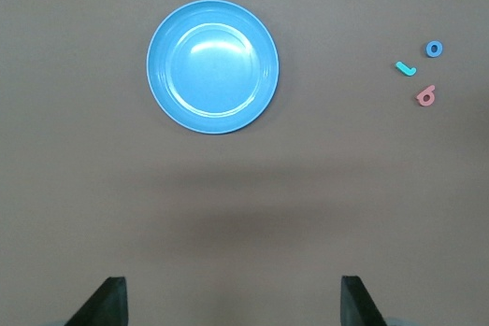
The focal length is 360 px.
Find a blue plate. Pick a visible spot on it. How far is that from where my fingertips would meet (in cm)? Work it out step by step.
Where the fingertips would meet: at (235, 283), depth ≈ 16.4 cm
Blue plate: at (212, 56), depth ≈ 56.0 cm
Forward = object depth - fingertip depth = 56.0 - 16.4 = 39.6 cm
Right of the fingertips ≈ -6.0 cm
Down from the fingertips ≈ -20.2 cm
Distance = sqrt(forward^2 + right^2 + down^2) = sqrt(39.6^2 + (-6.0)^2 + (-20.2)^2) = 44.9 cm
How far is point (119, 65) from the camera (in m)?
0.56
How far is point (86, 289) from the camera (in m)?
0.63
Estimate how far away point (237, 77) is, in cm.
56.5
